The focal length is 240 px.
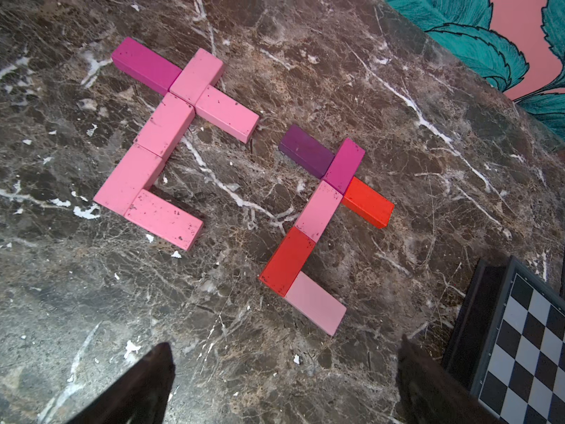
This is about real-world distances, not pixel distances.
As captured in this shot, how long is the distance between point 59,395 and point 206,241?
15.5 cm

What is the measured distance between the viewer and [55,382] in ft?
0.607

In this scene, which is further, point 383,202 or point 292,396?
point 383,202

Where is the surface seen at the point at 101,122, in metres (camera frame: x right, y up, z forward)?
(-0.178, 0.082, 0.236)

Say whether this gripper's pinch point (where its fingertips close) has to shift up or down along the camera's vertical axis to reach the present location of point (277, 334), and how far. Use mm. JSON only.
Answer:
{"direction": "down", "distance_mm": 59}

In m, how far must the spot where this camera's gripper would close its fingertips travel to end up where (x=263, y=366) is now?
0.155

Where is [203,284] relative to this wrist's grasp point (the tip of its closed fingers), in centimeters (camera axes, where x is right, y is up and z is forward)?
(-7.6, -1.2, 13.2)

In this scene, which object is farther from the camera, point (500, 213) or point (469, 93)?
point (469, 93)

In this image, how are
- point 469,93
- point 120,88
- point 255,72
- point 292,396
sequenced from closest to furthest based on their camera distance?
point 292,396 → point 120,88 → point 255,72 → point 469,93

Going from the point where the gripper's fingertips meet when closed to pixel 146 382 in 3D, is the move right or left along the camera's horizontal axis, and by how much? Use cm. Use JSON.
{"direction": "left", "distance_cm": 4.5}

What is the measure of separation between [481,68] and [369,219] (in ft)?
1.212

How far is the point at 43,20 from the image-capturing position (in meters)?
0.243

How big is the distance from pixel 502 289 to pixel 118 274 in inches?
15.67

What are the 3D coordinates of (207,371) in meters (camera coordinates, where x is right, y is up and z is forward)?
(-0.067, -0.134, 0.211)

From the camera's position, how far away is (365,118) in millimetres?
316

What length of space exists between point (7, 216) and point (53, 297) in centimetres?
7.5

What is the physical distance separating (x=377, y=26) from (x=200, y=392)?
48.2 centimetres

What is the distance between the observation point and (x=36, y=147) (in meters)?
0.218

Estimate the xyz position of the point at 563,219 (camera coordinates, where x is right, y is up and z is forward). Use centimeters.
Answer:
(44.0, -1.1, 36.9)

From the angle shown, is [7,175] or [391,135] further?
[391,135]

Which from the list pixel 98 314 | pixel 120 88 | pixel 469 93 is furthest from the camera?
pixel 469 93

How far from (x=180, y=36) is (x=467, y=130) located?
1.339 ft

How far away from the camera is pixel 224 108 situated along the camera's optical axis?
0.835 ft

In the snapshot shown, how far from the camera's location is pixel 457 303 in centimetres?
29.0

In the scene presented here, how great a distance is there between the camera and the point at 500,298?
261mm

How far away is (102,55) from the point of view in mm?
250

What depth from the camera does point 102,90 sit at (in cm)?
24.3
